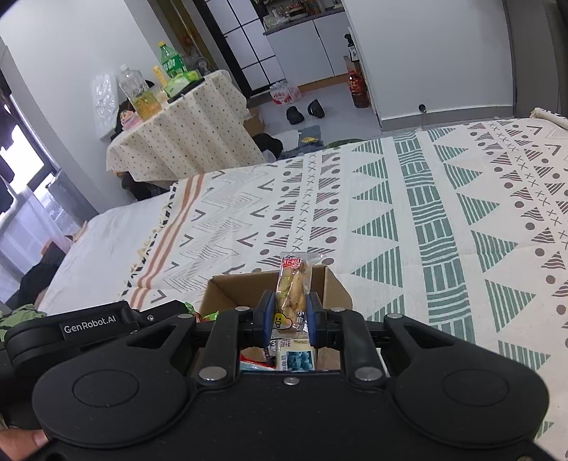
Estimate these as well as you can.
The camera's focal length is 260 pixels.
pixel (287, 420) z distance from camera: 4 centimeters
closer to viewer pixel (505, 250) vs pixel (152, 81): pixel (505, 250)
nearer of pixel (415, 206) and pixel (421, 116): pixel (415, 206)
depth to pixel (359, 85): 161 centimeters
